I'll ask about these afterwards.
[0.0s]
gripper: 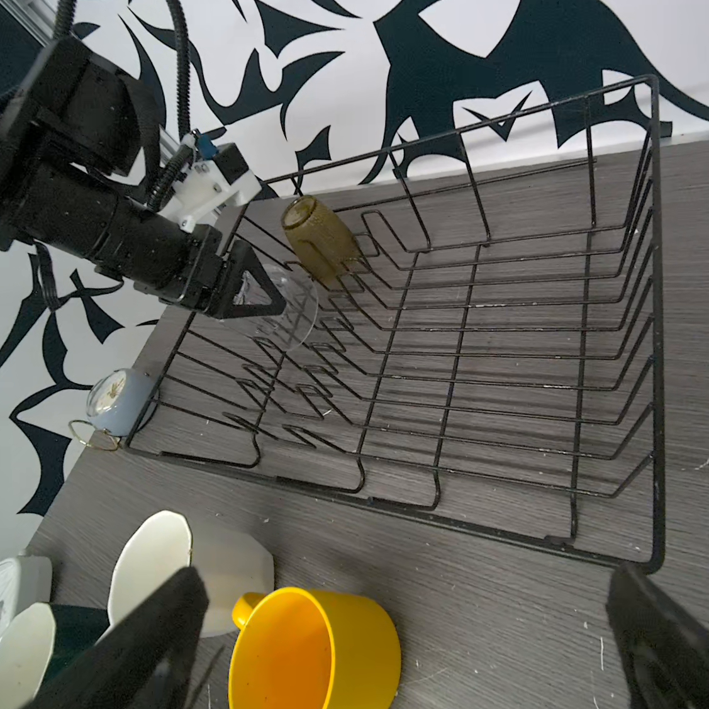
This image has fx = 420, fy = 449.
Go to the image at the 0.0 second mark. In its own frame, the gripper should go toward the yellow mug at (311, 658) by 0.071 metres to the left and 0.255 metres down.
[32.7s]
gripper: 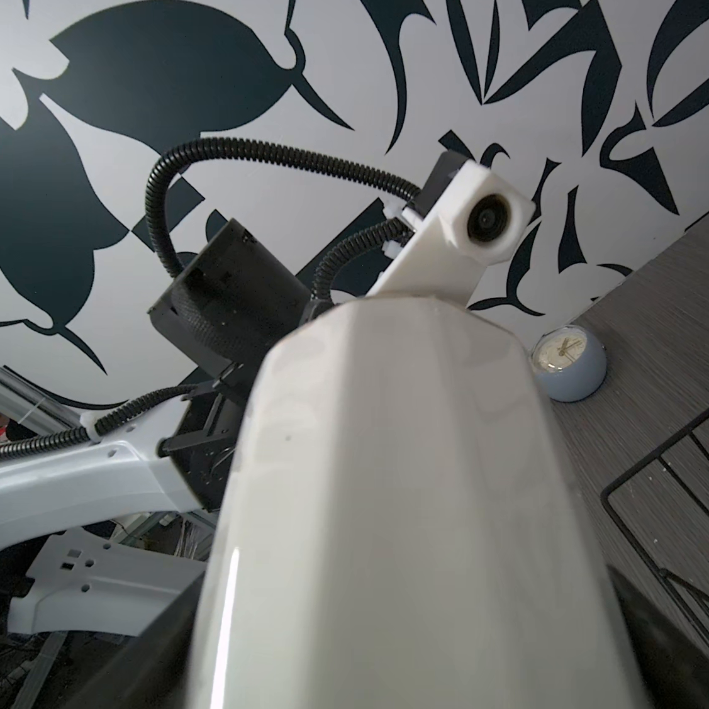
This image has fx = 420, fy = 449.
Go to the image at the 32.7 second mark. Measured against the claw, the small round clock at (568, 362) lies right.
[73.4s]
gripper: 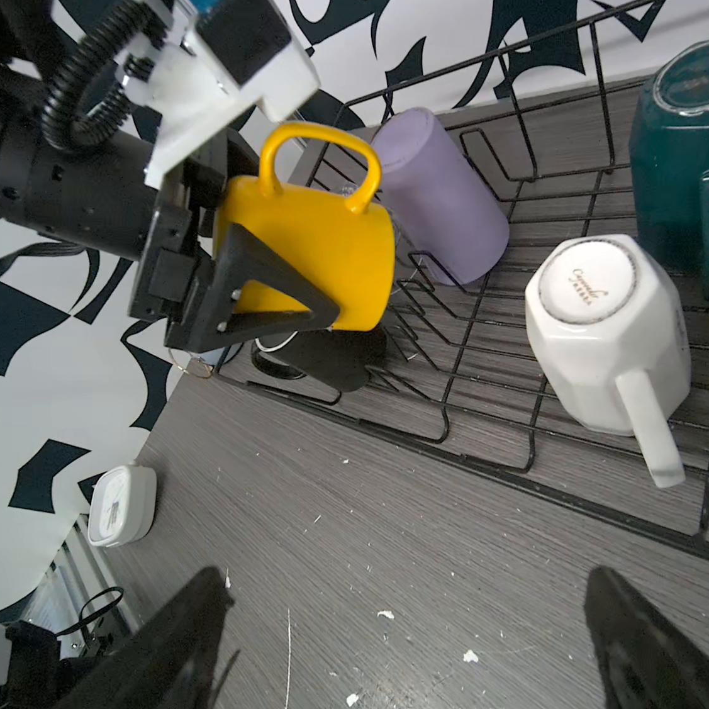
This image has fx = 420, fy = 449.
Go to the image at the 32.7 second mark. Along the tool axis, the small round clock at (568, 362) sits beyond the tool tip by 0.365 metres.
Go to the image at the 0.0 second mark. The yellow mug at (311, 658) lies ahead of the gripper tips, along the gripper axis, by 0.125 metres.
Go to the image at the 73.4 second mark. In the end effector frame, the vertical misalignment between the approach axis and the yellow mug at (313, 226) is 0.037 metres up.
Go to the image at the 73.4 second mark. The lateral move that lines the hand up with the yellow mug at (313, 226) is 0.049 metres to the left.
